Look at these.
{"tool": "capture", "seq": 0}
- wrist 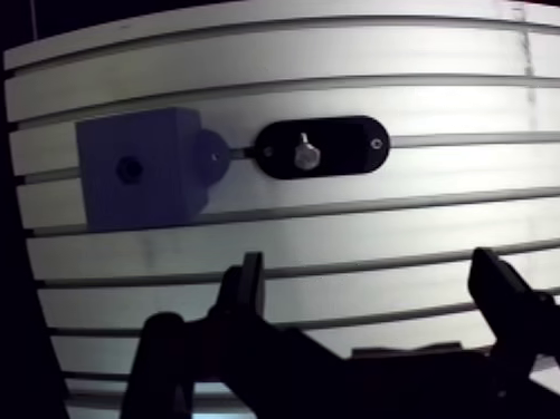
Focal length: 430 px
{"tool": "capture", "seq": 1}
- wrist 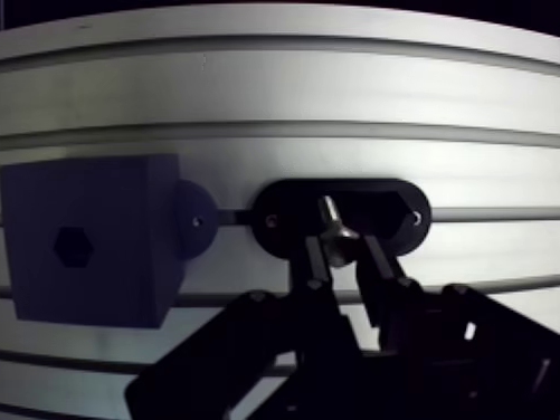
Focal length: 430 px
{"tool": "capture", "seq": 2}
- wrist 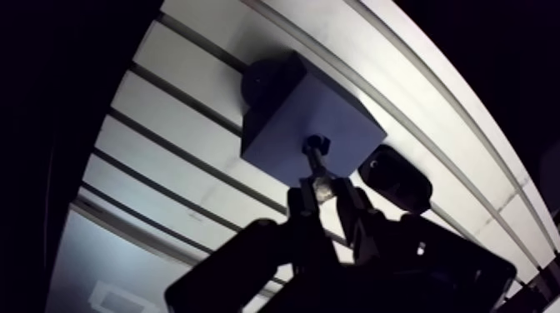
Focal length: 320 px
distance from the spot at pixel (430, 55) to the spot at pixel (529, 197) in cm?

29.7 cm

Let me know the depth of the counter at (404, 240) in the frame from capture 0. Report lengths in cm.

34.5 cm

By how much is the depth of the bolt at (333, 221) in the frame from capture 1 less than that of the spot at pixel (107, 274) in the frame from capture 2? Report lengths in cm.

17.6 cm

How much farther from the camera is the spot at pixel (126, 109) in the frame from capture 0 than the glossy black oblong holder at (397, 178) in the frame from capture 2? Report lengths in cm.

5.0 cm

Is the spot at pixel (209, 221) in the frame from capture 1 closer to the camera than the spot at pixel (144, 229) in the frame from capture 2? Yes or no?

yes

